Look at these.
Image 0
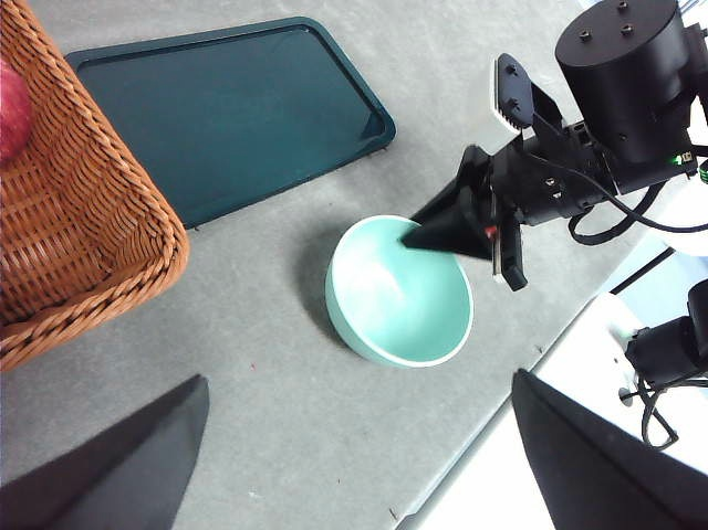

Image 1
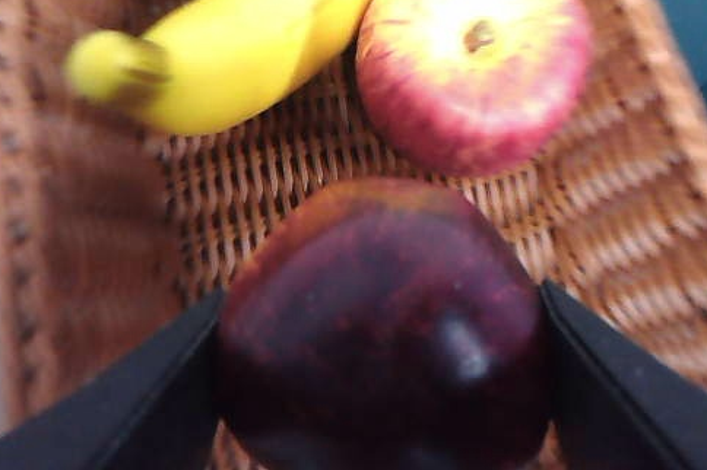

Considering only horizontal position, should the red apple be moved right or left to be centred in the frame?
left
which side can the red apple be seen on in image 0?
left
